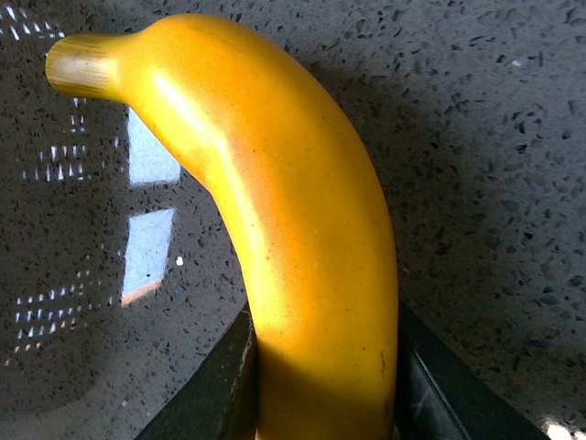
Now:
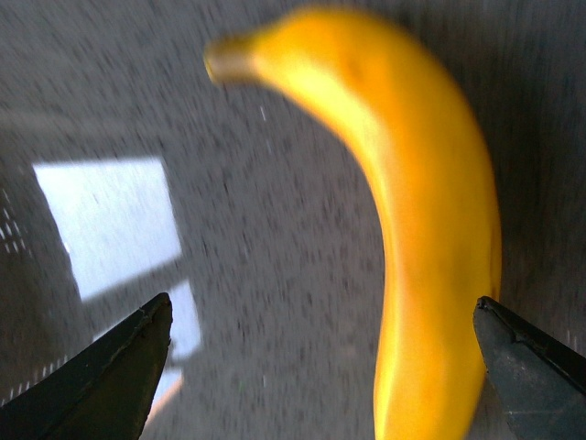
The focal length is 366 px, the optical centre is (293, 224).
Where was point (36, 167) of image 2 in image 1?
hidden
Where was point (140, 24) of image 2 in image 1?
[521, 32]
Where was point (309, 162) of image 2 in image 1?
out of view
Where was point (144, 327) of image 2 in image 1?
on the gripper
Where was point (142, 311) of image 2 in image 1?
on the gripper
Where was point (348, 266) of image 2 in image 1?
out of view
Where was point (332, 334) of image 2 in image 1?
out of view
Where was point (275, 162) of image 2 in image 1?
out of view
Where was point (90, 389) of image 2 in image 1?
on the gripper
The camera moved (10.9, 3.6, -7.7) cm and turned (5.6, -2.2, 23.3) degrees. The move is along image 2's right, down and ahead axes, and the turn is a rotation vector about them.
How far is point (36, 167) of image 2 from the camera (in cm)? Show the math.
Same point in image 1: hidden, so can't triangulate
Estimated depth ≈ 20.0 cm
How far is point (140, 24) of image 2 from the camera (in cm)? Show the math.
Same point in image 1: (521, 32)
Lens distortion: small
Corrected for the turn = (521, 32) rotated by (-5.6, 2.2, -23.3) degrees = (442, -2)
Disparity in x = 442 − 140 = 302 px
Pixels from centre = 442 − 293 = 149 px
Depth = (focal length × move right − pixels from centre × move ahead) / disparity = (366 × 10.9 − 149 × (-7.7)) / 302 = (3989.4 − (-1147.3)) / 302 = 5136.7 / 302 = 17.0 cm
